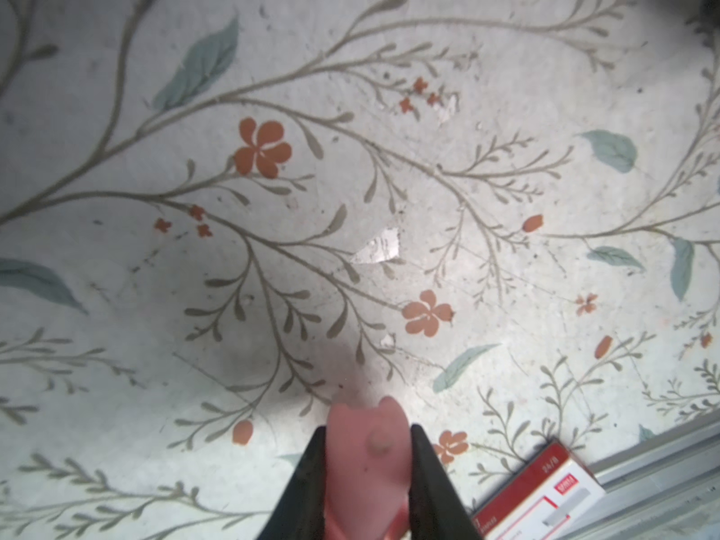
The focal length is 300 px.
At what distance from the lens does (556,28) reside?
88 mm

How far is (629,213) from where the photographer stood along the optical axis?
0.11 metres

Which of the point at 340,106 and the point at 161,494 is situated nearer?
the point at 340,106

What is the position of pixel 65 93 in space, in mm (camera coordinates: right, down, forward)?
(-70, -39, 74)

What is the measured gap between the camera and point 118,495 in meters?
0.11

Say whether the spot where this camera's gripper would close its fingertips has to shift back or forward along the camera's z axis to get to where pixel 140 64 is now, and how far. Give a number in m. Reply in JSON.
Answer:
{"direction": "back", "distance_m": 0.019}

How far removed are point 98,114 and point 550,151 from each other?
13.0 cm

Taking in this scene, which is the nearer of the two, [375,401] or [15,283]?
[15,283]

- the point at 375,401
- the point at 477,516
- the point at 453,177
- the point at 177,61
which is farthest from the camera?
the point at 477,516

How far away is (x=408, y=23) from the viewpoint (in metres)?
0.08

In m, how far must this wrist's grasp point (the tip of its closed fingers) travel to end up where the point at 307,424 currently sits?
0.03

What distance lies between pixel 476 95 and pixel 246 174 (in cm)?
7.1

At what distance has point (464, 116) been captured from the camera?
9.1cm

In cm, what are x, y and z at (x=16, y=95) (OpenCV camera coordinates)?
(-8.0, -3.8, 7.2)

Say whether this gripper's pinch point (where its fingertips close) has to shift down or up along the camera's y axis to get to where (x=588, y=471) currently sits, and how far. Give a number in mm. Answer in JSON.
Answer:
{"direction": "down", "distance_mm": 42}

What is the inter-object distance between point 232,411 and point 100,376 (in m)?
0.04

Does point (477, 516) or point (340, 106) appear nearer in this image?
point (340, 106)

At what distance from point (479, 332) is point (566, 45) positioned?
0.302ft

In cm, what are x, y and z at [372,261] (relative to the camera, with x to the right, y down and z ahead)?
(0.4, -0.3, 10.1)

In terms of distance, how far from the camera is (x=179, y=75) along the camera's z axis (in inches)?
3.01

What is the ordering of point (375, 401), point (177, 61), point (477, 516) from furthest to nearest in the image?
point (477, 516), point (375, 401), point (177, 61)

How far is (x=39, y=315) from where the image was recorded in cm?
8.8

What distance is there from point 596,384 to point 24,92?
21.8 cm

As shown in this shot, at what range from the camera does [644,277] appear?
0.407ft

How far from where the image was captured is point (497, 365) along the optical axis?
4.88 inches

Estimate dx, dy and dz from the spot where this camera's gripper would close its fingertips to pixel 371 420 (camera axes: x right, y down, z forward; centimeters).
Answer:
(0.2, -1.0, -0.6)

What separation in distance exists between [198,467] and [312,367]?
0.06 meters
